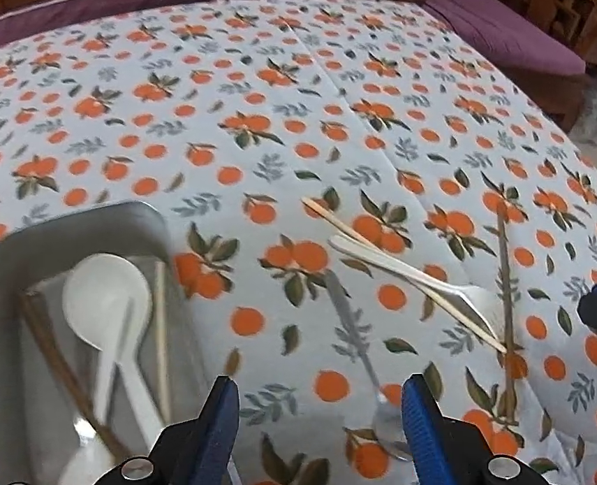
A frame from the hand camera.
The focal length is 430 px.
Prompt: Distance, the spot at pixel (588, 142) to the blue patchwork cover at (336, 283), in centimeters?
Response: The camera can't see the blue patchwork cover from here.

Prompt: Compare the white plastic fork at (421, 279) with the spot at pixel (168, 479): which one is closer to the camera?
Response: The spot at pixel (168, 479)

Prompt: What's the camera's distance to the metal spoon at (365, 363), in centimeters?
Response: 26.3 cm

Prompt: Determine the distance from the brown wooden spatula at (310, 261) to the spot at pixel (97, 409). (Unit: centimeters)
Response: I can't answer that: there isn't a brown wooden spatula in the photo.

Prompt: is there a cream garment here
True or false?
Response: False

